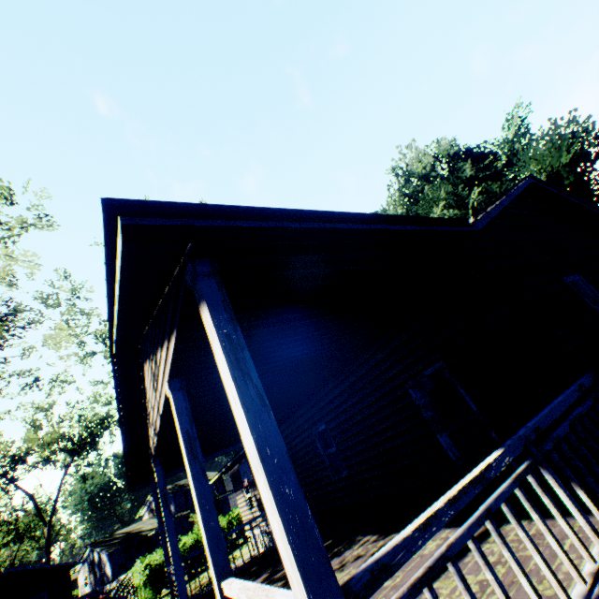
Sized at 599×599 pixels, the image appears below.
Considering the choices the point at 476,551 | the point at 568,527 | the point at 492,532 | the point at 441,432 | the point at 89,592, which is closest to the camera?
the point at 476,551

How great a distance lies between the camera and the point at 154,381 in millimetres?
5574

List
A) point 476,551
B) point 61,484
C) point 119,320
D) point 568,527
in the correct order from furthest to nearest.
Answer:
point 61,484
point 119,320
point 568,527
point 476,551

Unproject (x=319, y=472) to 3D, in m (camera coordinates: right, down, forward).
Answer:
(0.71, 6.06, 10.52)

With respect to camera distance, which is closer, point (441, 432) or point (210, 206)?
point (210, 206)

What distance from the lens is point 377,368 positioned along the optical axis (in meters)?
7.68

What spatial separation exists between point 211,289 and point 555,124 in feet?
107

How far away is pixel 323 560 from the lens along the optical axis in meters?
1.64

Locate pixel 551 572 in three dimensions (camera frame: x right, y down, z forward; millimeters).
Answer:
(1851, 2002, 2197)

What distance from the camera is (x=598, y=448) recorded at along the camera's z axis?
10.8 ft

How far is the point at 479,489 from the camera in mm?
2369

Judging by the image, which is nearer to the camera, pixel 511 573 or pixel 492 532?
pixel 492 532

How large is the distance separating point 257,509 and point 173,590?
27.9 feet

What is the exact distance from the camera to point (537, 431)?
305 cm

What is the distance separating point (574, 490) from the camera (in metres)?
3.90

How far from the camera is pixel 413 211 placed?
120 ft

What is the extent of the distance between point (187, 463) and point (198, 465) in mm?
146

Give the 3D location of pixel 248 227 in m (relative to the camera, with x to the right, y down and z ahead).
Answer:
(-0.40, -0.56, 2.35)

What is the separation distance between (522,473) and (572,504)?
0.54 m

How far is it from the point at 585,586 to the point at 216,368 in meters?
4.35

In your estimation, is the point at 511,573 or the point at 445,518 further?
the point at 511,573

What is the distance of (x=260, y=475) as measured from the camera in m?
1.85

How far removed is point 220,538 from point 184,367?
2076 millimetres
